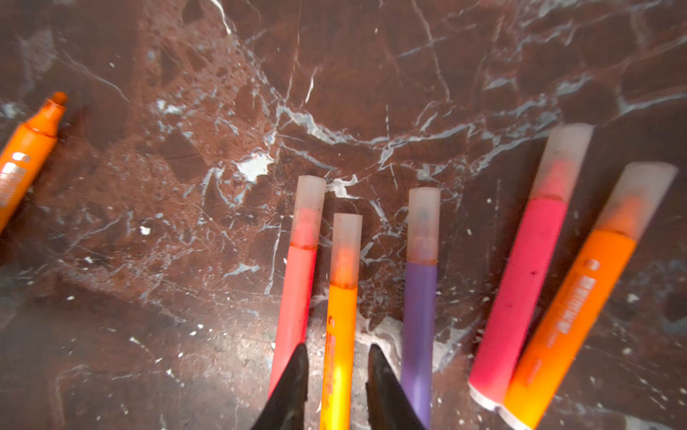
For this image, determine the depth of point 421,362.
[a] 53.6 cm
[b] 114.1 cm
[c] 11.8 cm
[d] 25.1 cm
[c]

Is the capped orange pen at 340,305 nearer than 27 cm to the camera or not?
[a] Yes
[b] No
[a]

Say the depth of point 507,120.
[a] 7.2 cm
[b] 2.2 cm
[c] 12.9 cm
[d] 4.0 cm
[c]

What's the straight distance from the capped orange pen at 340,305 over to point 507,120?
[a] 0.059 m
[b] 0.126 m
[b]

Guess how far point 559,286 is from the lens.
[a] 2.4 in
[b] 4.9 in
[b]

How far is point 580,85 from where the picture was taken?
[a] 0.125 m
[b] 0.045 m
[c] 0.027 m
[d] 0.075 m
[a]

